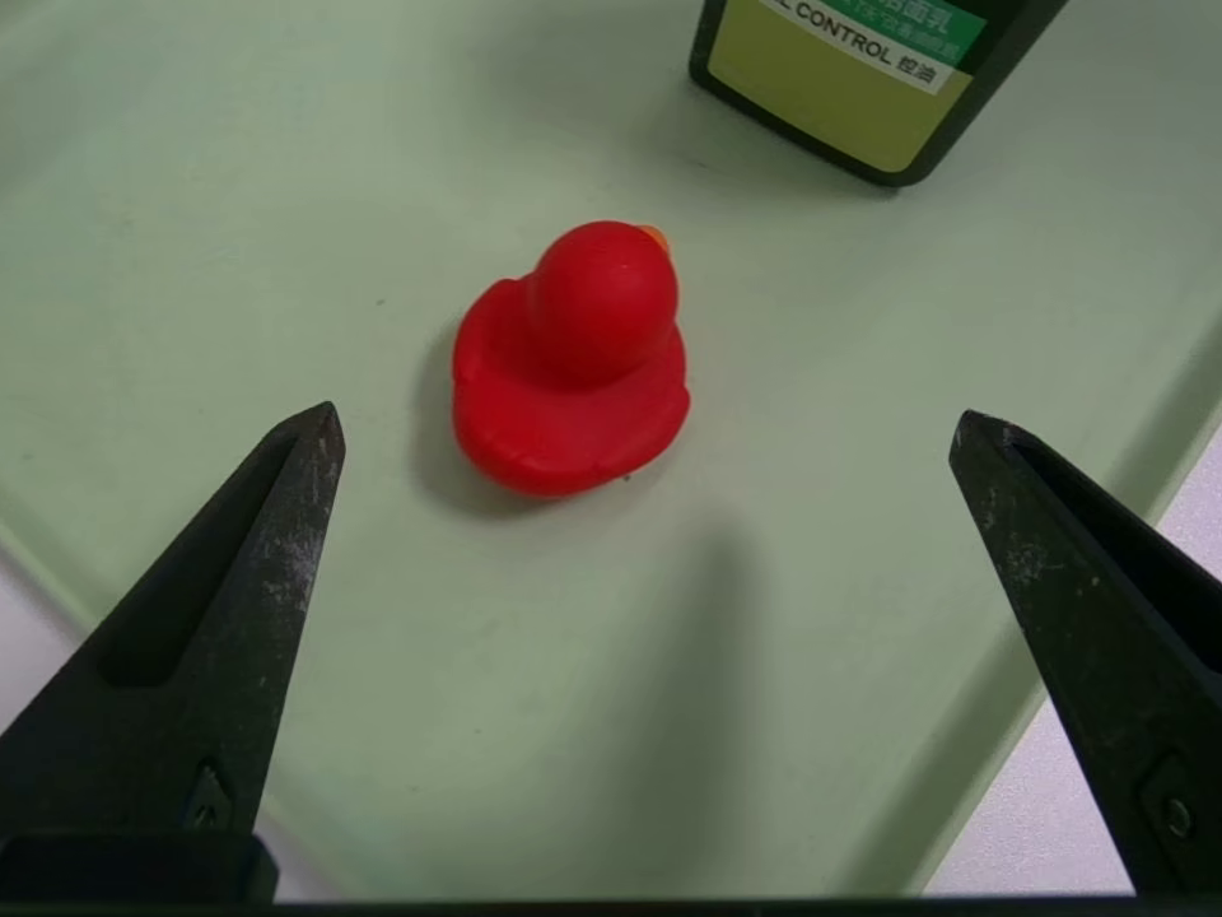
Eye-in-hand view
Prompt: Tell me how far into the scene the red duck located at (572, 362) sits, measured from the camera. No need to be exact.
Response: It's 14cm away.

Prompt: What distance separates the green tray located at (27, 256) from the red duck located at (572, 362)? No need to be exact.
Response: Just about 12cm.

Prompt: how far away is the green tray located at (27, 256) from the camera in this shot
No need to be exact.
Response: Estimated at 17cm.

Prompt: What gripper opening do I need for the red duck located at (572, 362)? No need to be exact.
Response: Looks like 4cm.

